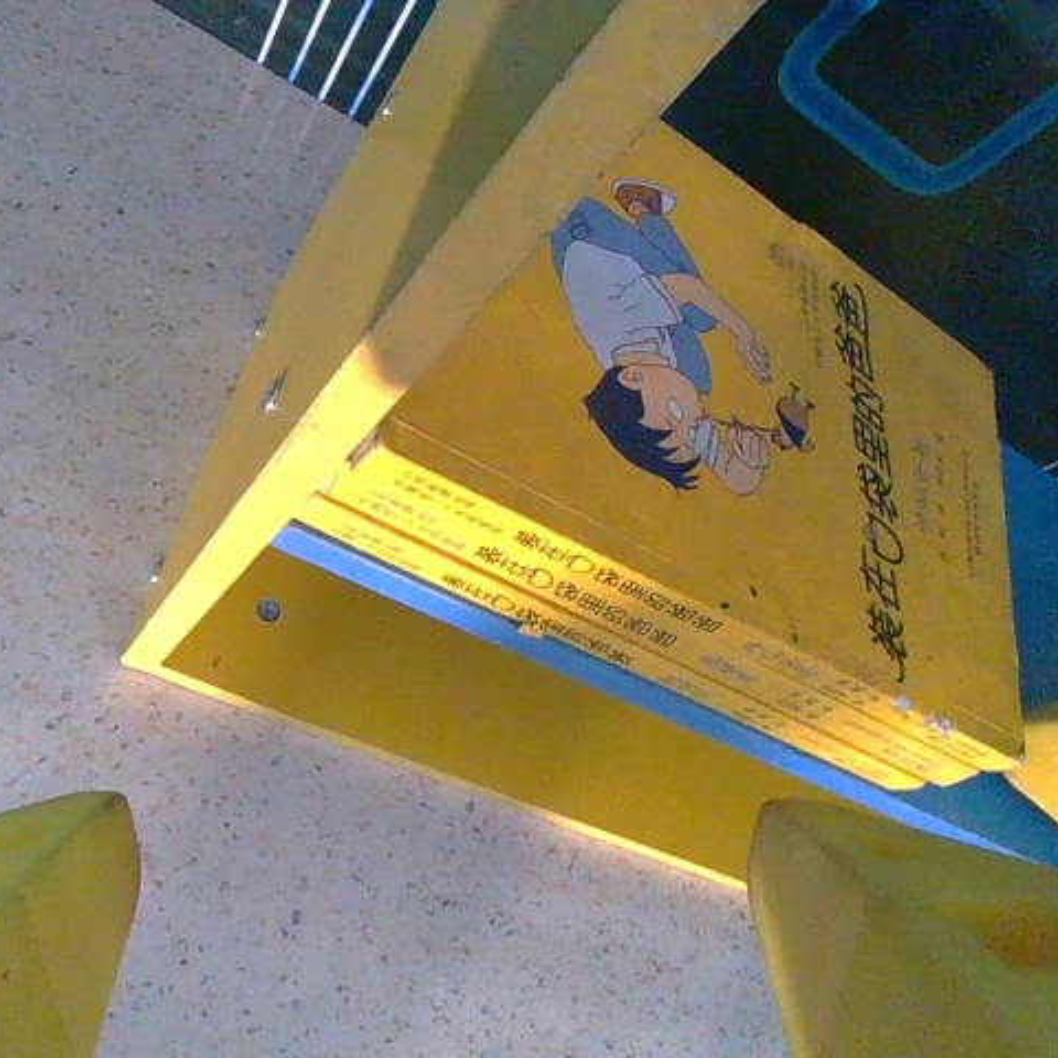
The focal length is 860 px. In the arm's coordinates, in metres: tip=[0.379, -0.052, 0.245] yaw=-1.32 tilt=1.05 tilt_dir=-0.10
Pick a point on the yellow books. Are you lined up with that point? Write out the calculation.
Yellow books: at (739, 486)
Going straight down, the gripper lands at: (75, 919)
Error right in the picture ≈ 0.112 m
Error up in the picture ≈ 0.099 m
Picture right, in the arm's axes = (cos(yaw), sin(yaw)) = (cos(-1.32), sin(-1.32)) = (0.248, -0.969)
Picture up, in the arm's axes = (-sin(yaw), cos(yaw)) = (0.969, 0.248)
Move = error right × picture right + error up × picture up = 0.112 × (0.248, -0.969) + 0.099 × (0.969, 0.248) = (0.124, -0.084) m
Target = tip + move = (0.379, -0.052) + (0.124, -0.084) = (0.503, -0.136) m
Length of the move = √(0.124² + (-0.084)²) = 0.150 m
Lined up (within 0.02 m)? 0.150 ≥ 0.02, so no
